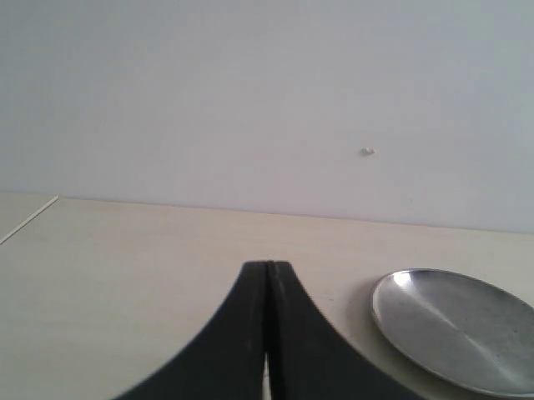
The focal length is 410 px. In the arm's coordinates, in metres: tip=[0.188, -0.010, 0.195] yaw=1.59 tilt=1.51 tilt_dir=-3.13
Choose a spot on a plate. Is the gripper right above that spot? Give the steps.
Plate: at (460, 327)
Spot straight below the gripper: below the image
Error right in the image ≈ 0.235 m
Error up in the image ≈ 0.263 m
Image right, in the arm's axes = (cos(yaw), sin(yaw)) = (cos(1.59), sin(1.59)) = (-0.019, 1.000)
Image up, in the arm's axes = (-sin(yaw), cos(yaw)) = (-1.000, -0.019)
Move = error right · image right + error up · image up = 0.235 · (-0.019, 1.000) + 0.263 · (-1.000, -0.019) = (-0.267, 0.230) m
Target = tip + move = (0.188, -0.010) + (-0.267, 0.230) = (-0.079, 0.220) m
Distance to move = √((-0.267)² + 0.230²) = 0.352 m
Lined up (within 0.02 m)? 0.352 ≥ 0.02, so no
